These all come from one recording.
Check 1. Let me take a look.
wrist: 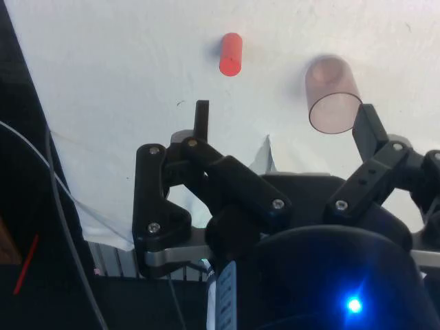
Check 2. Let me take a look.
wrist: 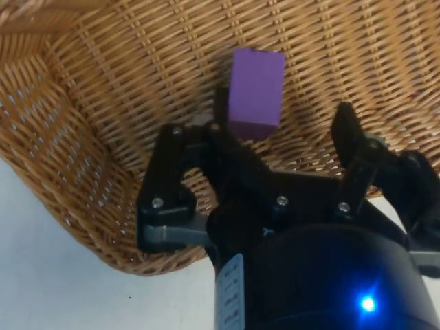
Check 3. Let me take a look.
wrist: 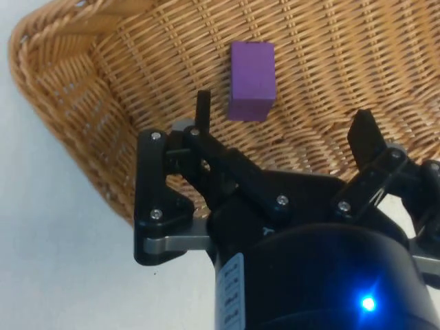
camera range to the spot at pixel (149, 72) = 30.4 cm
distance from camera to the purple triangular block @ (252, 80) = 28.7 cm
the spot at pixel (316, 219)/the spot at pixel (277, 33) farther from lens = the spot at pixel (277, 33)
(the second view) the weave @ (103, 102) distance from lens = 27.0 cm
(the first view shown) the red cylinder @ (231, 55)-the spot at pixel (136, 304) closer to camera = the red cylinder @ (231, 55)
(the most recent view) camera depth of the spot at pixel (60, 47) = 26.4 cm
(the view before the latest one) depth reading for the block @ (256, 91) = 22.7 cm
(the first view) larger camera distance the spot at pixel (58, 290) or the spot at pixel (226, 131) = the spot at pixel (58, 290)
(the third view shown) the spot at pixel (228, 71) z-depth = 30.4 cm
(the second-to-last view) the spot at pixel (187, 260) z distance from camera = 27.6 cm
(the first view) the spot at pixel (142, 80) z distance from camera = 62.8 cm
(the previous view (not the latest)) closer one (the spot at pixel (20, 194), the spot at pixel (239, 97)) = the spot at pixel (239, 97)
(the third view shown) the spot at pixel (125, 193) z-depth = 30.6 cm
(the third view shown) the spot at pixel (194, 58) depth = 29.9 cm
